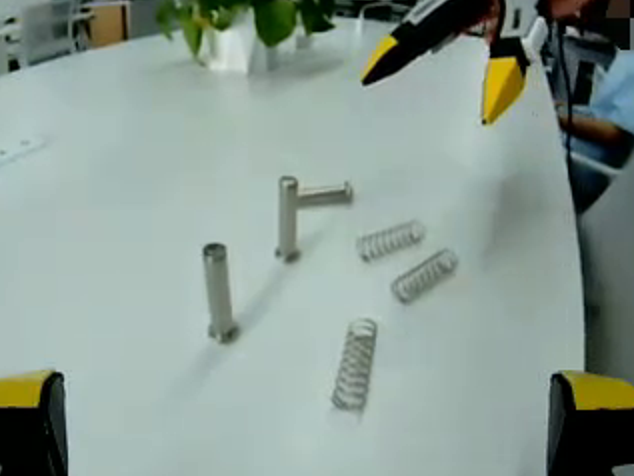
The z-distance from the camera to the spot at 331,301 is 0.25 m.
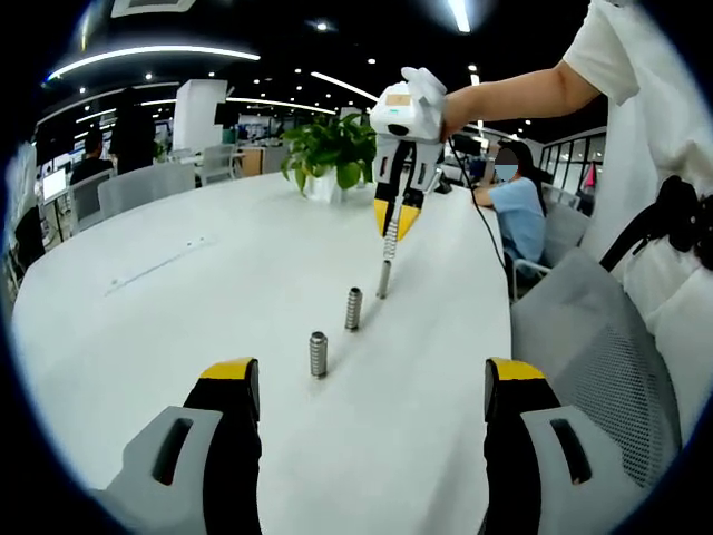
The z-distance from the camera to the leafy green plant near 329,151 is 0.63 m.
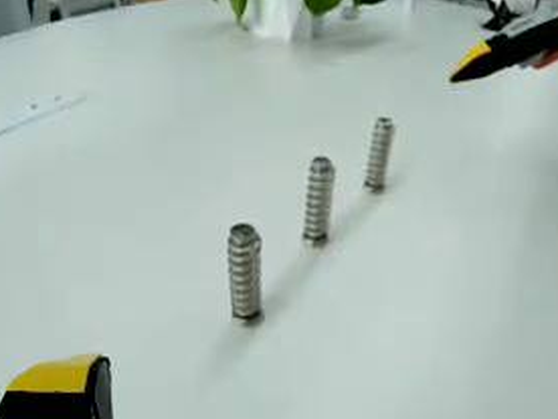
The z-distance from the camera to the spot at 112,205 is 0.30 m.
